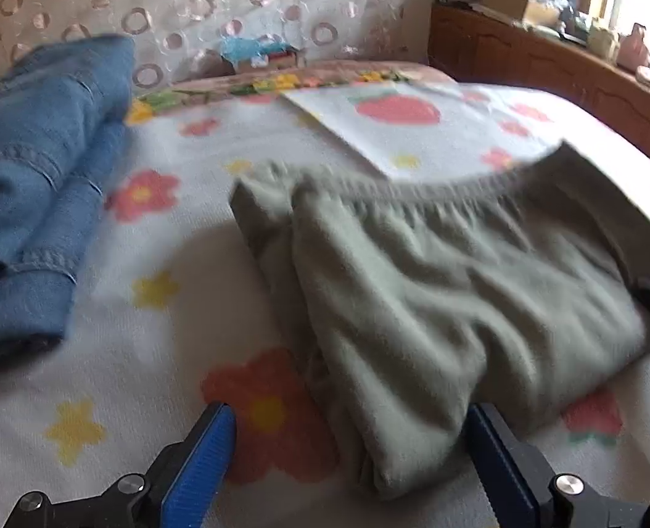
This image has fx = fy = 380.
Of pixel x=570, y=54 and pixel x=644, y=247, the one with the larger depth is pixel x=570, y=54.
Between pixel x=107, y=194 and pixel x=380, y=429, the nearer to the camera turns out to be pixel x=380, y=429.
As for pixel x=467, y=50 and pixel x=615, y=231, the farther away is pixel x=467, y=50.
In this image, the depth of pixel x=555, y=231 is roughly 16.1cm.
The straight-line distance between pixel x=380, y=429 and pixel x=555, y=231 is 13.4cm.
